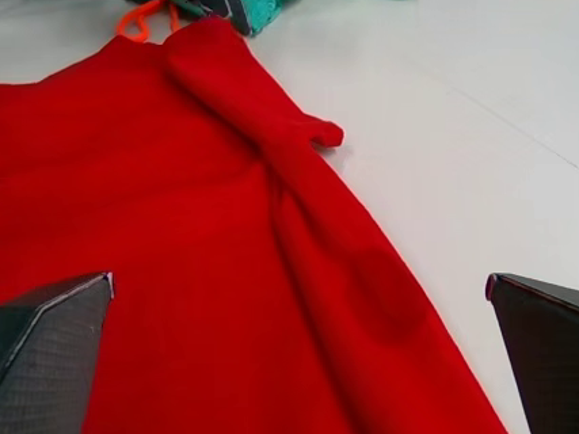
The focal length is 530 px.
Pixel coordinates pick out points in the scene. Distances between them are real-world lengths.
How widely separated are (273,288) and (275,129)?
101 mm

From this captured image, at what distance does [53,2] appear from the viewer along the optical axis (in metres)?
0.414

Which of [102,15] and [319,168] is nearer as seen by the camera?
[319,168]

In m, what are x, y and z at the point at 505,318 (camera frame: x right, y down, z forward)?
(0.040, 0.019, 0.099)

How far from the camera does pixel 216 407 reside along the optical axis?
0.608 feet

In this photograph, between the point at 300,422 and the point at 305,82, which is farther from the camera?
the point at 305,82

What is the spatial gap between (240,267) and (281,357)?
0.156 feet

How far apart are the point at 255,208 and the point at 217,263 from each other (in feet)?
0.129

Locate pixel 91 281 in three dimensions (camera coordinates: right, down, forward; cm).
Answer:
(-3.4, 1.1, 9.1)

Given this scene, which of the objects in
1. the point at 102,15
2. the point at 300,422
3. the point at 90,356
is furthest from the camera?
the point at 102,15

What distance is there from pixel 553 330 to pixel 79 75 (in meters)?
0.314

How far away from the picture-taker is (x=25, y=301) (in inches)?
3.02

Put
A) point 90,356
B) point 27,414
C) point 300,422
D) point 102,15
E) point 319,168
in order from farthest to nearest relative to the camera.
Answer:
point 102,15 > point 319,168 > point 300,422 > point 90,356 > point 27,414

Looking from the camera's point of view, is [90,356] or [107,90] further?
[107,90]

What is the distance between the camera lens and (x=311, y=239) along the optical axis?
246 mm

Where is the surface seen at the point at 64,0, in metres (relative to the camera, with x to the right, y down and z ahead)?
(-0.176, -0.169, 0.416)

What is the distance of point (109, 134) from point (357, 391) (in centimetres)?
19.2

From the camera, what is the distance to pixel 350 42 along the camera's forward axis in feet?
1.405

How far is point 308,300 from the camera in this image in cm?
22.2

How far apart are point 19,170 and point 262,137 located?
12.5 centimetres

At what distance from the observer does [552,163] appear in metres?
0.330

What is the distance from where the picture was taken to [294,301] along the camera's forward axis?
22.4cm

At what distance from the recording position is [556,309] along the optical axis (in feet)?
0.265
